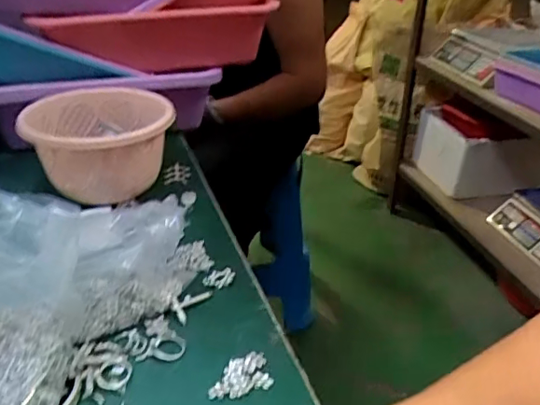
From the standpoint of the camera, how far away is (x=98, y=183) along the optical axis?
569mm

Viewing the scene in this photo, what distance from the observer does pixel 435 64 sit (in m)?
1.33

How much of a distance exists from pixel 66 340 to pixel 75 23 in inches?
15.27

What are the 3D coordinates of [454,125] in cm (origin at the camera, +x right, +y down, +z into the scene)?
(50.2, -20.9, 143.9)

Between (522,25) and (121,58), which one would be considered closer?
(121,58)

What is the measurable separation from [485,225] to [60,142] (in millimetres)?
1185

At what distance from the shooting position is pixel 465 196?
1443mm

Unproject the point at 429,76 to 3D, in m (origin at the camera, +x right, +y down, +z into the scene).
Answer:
(0.411, -0.326, 1.366)

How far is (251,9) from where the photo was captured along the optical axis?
0.62 metres

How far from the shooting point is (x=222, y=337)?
41.3cm

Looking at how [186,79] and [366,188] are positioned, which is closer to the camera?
[186,79]

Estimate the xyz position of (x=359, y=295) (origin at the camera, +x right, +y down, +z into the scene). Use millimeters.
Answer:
(267, 276, 1584)

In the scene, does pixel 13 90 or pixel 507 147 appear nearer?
pixel 13 90

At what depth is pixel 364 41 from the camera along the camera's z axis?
1.41 metres

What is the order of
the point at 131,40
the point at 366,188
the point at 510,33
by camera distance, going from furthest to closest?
the point at 366,188 > the point at 510,33 > the point at 131,40

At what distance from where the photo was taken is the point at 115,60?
687 mm

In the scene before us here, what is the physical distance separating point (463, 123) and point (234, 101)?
72.2cm

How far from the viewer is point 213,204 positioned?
1.918ft

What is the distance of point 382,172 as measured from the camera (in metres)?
1.80

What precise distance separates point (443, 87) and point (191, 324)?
1.17m

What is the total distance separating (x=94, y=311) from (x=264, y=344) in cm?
13.0

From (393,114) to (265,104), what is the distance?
691mm

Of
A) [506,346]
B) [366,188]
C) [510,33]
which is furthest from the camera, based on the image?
[366,188]
